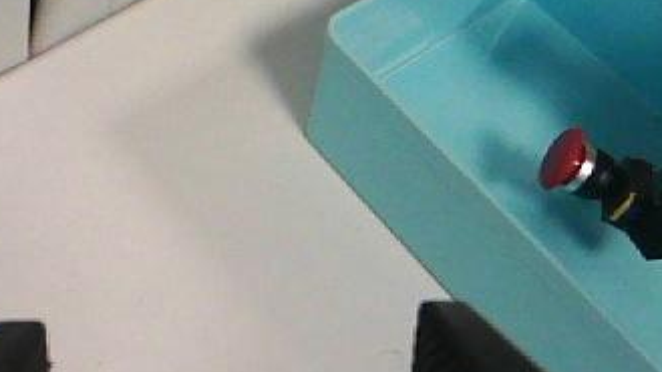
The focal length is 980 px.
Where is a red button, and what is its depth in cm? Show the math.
Position in the image: (566, 157)
Edge pixels: (545, 188), (582, 133)
Span in the image = sqrt((582 - 545)^2 + (188 - 133)^2) = 66 px
Actual span ≈ 3.9 cm
Depth = focal length * actual span / span in the image = 980 * 3.9 / 66 = 57.9 cm
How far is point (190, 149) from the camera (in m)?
0.592
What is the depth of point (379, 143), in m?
0.545
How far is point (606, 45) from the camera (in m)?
0.679
